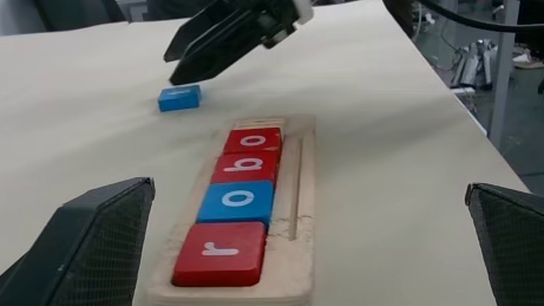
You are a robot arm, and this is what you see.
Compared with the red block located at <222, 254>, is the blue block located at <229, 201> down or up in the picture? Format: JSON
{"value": "up"}
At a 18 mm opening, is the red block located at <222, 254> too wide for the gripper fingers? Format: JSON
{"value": true}
